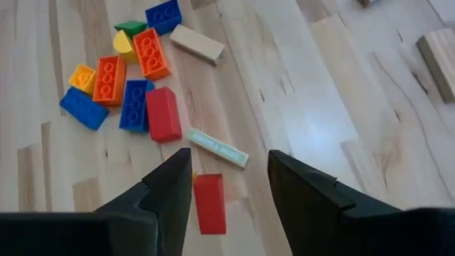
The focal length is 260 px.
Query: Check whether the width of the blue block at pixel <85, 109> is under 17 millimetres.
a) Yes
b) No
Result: b
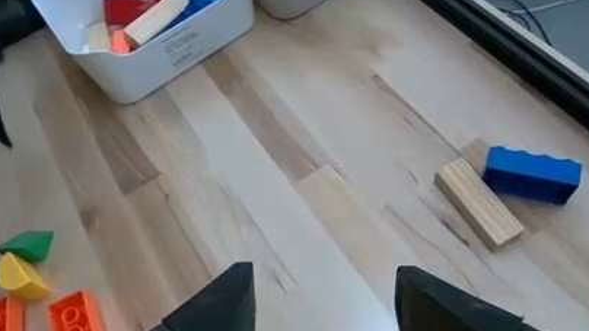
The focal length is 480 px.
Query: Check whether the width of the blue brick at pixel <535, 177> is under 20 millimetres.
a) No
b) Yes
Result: a
